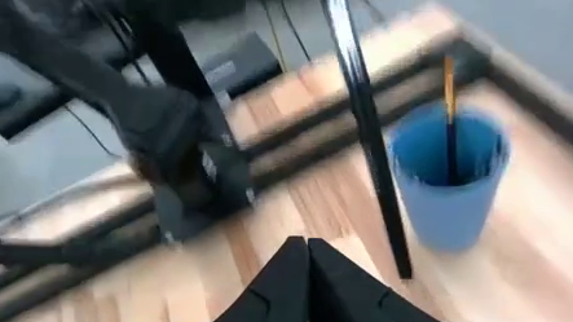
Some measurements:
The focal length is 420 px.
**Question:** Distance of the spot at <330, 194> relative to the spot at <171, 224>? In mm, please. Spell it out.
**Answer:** one hundred eighty-eight millimetres

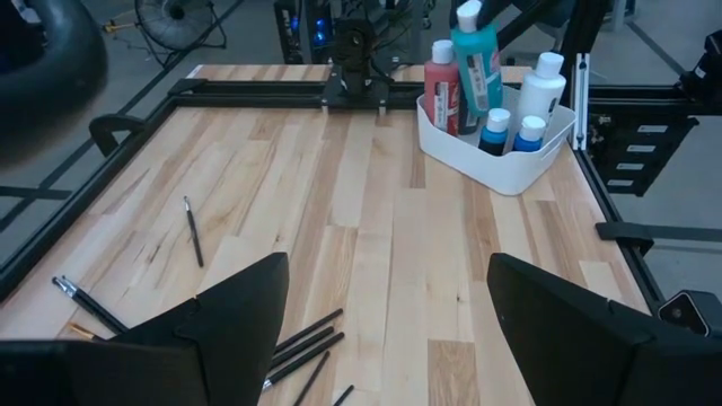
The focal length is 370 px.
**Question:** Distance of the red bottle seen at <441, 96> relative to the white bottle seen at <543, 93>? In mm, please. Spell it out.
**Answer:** one hundred twenty-nine millimetres

